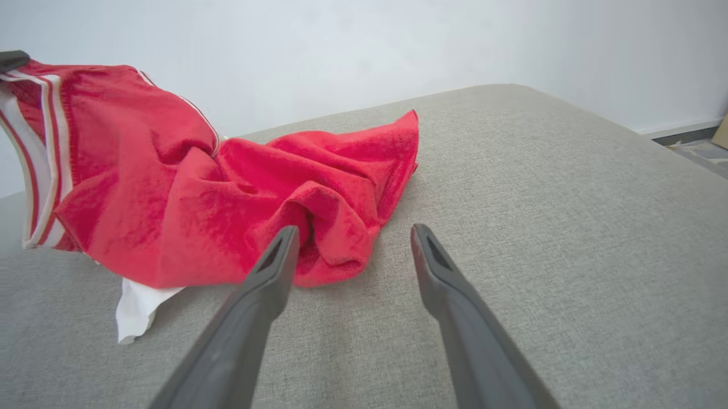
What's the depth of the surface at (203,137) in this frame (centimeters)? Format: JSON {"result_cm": 24.0}
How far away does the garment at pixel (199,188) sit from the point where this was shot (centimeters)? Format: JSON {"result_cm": 18.2}
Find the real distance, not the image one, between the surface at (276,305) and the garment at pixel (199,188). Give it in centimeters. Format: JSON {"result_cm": 13.3}
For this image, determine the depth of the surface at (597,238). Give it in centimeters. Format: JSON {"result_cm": 18.6}
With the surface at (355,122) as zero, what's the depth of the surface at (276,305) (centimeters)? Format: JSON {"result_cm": -30.0}
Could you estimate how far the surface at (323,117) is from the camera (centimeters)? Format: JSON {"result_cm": 43.8}
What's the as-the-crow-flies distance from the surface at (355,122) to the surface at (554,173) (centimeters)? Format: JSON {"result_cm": 25.3}
